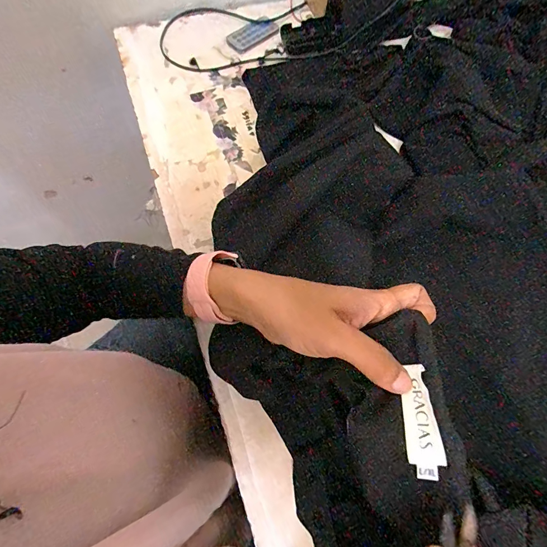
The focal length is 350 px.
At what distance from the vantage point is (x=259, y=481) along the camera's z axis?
0.34m

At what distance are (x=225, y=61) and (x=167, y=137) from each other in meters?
0.15

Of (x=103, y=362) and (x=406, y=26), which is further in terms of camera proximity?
(x=406, y=26)

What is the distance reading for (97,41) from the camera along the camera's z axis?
533 mm

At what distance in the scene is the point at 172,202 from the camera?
1.417ft

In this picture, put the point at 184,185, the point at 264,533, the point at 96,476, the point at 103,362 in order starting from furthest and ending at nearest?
the point at 184,185, the point at 264,533, the point at 103,362, the point at 96,476

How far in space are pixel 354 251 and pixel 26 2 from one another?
49.4 centimetres

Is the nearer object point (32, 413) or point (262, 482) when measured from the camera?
point (32, 413)

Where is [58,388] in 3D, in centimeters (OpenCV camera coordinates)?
(-11.2, 6.0, 17.9)

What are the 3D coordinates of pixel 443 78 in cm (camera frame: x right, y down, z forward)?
(22.9, -26.3, 46.6)

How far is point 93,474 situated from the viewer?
178mm

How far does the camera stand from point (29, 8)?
0.42 metres

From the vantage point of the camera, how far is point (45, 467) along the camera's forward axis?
0.16m

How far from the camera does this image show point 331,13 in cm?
51.0

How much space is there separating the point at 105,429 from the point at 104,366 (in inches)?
1.54

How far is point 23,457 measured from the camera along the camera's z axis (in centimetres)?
15.3

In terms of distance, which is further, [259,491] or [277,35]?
[277,35]

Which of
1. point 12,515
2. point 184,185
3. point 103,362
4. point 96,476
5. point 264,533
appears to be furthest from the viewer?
point 184,185

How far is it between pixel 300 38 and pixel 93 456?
1.872ft

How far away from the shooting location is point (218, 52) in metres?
0.52

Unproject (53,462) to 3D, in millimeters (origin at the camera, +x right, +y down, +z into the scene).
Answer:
(-104, 90, 164)

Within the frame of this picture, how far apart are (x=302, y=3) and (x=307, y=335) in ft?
1.91

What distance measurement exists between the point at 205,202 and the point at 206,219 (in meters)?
0.03
